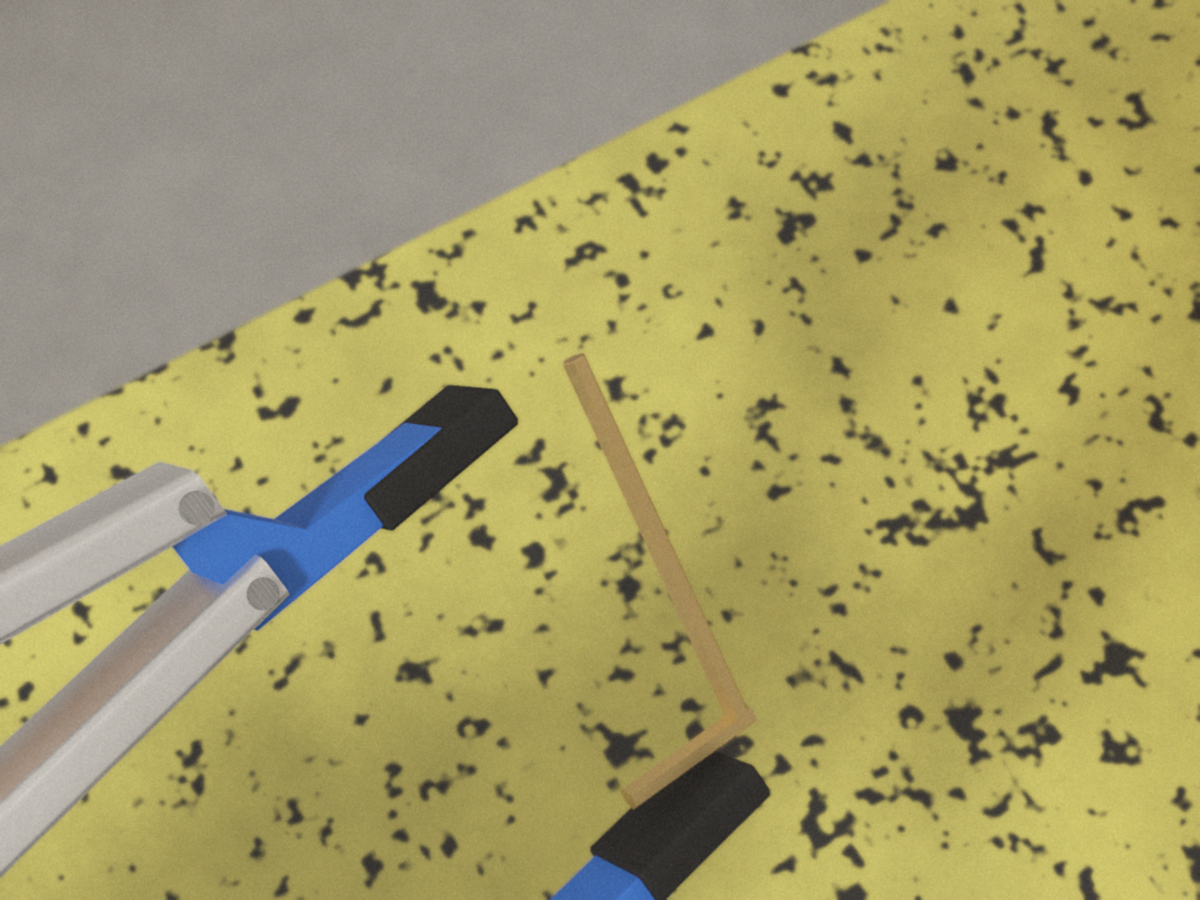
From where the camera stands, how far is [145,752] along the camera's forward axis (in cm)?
55.1

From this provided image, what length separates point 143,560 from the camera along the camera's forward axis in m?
0.262

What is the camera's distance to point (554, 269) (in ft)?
2.040

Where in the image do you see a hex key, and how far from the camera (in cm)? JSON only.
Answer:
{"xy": [675, 588], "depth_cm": 31.0}

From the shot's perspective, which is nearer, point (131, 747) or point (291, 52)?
point (131, 747)

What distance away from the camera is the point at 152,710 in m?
0.262

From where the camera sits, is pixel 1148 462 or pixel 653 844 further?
pixel 1148 462

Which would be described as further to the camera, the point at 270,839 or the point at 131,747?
the point at 270,839

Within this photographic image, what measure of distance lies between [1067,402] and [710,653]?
0.318 metres

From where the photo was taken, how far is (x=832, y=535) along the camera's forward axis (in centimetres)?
58.2

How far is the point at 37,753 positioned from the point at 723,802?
106 millimetres

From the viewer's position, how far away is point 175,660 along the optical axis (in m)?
0.263

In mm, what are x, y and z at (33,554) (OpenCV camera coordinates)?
(-73, 14, 256)

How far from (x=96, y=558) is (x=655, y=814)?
0.337ft

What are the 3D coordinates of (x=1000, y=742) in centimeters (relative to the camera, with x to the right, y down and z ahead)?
(11.3, 8.2, 55.4)

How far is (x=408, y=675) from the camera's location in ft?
1.843

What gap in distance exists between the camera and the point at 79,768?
25.8cm

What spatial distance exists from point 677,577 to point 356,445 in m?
0.298
